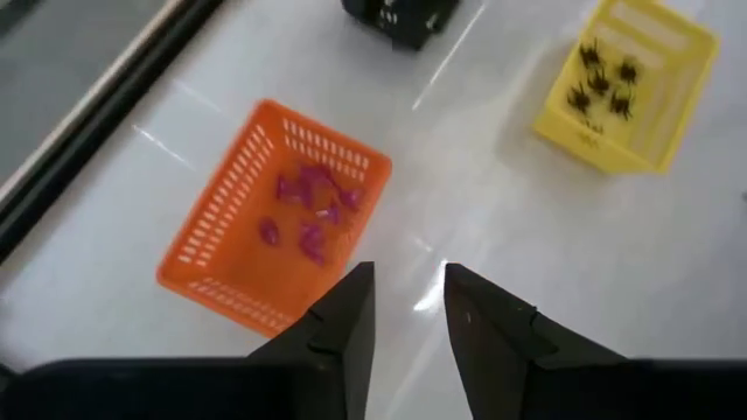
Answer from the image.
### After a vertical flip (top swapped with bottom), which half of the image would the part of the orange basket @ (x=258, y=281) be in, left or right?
Left.

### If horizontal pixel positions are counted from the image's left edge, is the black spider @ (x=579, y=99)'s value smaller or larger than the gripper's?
Larger.

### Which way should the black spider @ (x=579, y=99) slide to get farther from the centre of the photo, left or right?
Right.

